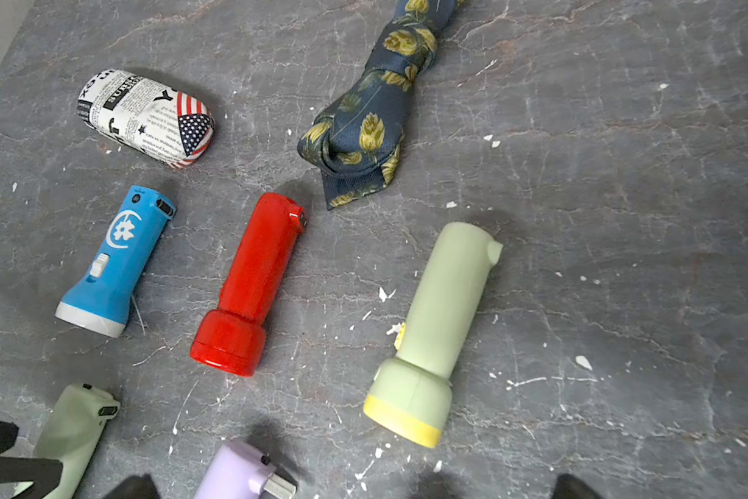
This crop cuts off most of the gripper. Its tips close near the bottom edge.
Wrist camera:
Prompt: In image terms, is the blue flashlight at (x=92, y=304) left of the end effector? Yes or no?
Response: Yes

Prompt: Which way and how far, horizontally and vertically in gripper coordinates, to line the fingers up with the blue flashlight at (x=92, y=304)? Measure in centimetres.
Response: 20.1 cm to the left; 7.6 cm down

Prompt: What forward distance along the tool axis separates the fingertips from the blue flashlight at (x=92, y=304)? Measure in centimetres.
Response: Approx. 19.7 cm

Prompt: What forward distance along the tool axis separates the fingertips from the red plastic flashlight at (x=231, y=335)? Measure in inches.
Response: Approx. 6.0 in

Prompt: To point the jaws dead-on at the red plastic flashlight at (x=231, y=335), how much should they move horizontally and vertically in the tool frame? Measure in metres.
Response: 0.083 m to the left; 0.069 m down

